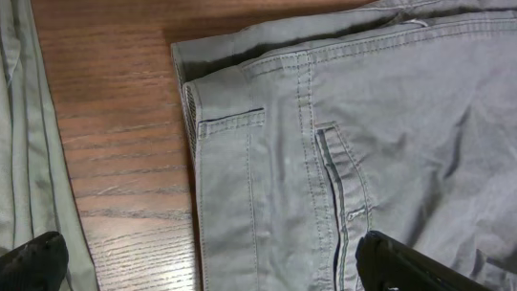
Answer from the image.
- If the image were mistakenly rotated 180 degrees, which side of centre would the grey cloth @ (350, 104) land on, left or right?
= left
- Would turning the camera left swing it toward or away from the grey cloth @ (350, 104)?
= away from
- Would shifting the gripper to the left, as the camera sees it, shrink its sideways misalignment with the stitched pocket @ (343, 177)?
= no
